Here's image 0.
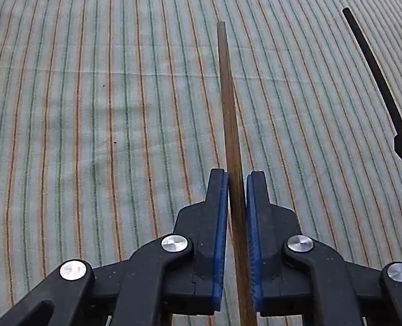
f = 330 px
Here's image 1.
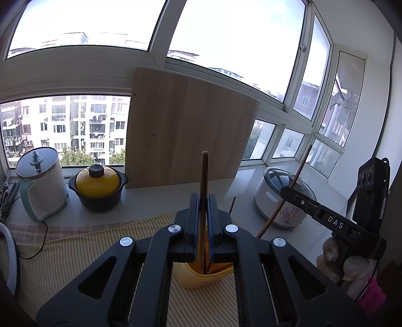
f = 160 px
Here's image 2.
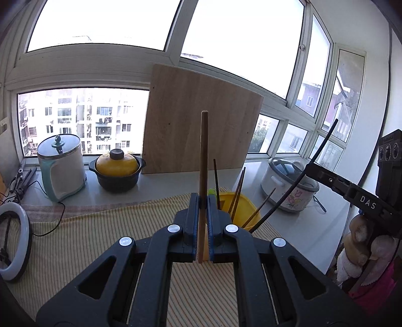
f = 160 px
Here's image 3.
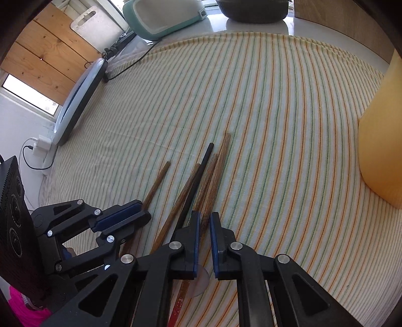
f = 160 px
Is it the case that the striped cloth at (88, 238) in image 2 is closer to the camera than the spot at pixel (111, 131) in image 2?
Yes
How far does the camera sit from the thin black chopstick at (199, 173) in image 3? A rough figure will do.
Approx. 14 centimeters
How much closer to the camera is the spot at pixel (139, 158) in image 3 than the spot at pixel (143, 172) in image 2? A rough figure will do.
41 centimeters
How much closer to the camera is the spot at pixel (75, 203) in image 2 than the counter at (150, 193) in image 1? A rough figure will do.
20 centimeters
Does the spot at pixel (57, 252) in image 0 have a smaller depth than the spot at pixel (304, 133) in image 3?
No
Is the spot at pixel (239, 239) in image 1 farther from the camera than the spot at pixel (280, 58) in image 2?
No
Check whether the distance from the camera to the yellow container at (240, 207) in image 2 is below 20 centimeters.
No
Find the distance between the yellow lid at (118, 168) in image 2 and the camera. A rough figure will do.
Approx. 43 centimeters
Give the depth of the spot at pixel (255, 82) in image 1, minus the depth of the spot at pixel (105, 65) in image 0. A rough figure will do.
55 centimeters
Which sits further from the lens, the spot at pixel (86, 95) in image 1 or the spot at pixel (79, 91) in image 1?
The spot at pixel (86, 95) in image 1
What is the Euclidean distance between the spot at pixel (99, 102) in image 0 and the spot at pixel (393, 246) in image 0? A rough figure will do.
Approx. 19 centimeters
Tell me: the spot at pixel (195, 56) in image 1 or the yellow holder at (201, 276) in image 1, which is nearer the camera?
The yellow holder at (201, 276) in image 1
